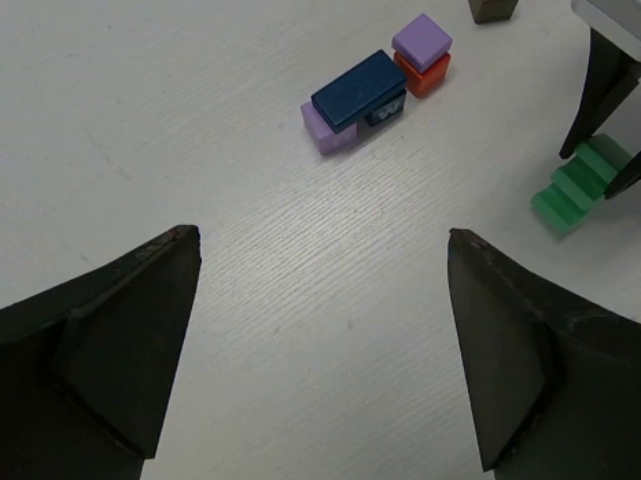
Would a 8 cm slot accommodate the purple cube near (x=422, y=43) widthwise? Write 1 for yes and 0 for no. 1
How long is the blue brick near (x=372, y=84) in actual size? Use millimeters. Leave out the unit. 61
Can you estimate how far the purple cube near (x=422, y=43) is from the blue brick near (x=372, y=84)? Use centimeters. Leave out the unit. 4.6
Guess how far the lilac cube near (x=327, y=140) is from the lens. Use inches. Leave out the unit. 14.7
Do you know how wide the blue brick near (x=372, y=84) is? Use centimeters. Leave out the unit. 3.2
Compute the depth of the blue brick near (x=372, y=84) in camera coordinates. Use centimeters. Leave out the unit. 36.0
